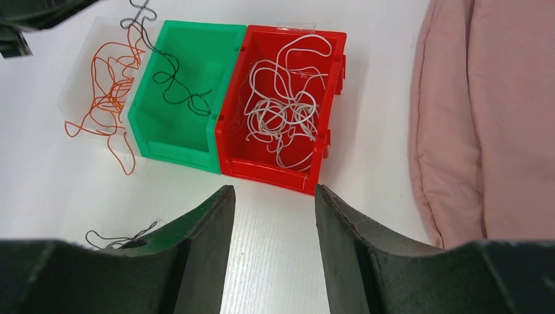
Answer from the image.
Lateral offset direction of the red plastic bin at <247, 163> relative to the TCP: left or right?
Left.
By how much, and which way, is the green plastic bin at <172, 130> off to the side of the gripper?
Left 15.0 cm.
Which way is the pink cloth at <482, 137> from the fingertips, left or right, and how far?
Right 22.6 cm.
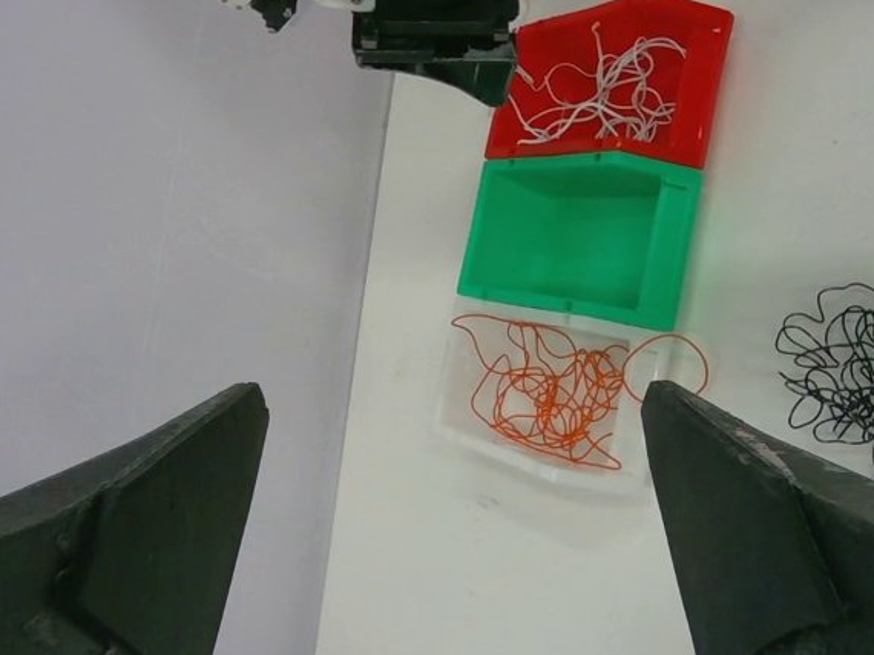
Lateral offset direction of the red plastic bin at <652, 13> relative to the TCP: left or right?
Right.
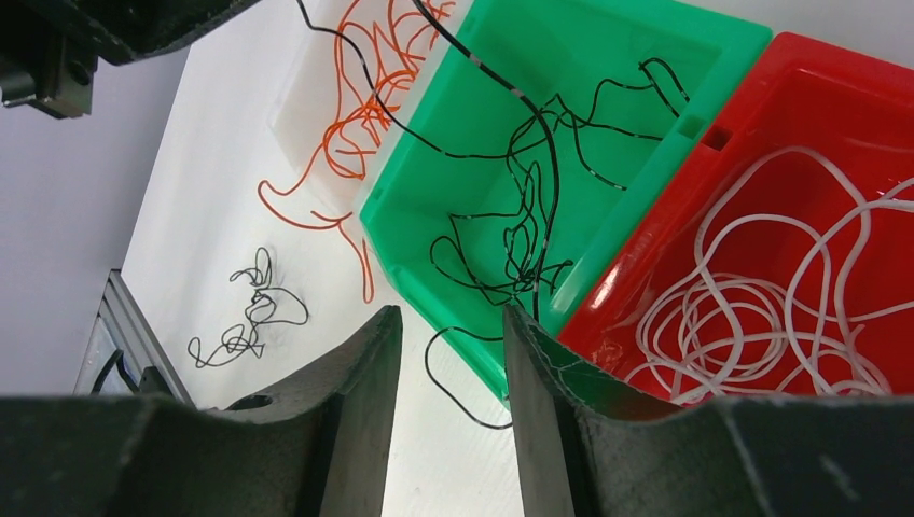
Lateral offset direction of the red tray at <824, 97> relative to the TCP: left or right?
Right.
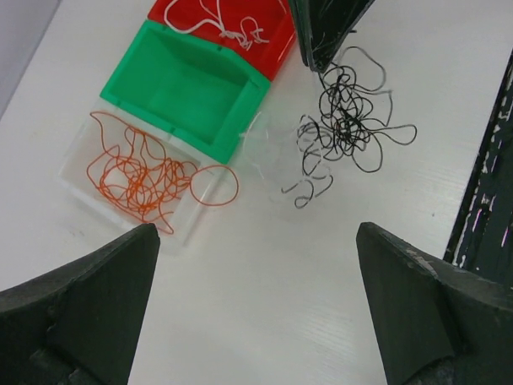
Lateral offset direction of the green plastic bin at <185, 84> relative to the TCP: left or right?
Left.
